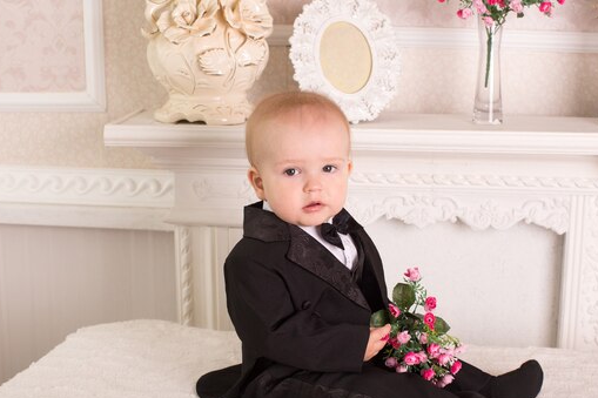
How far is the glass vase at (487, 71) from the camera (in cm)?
227.3
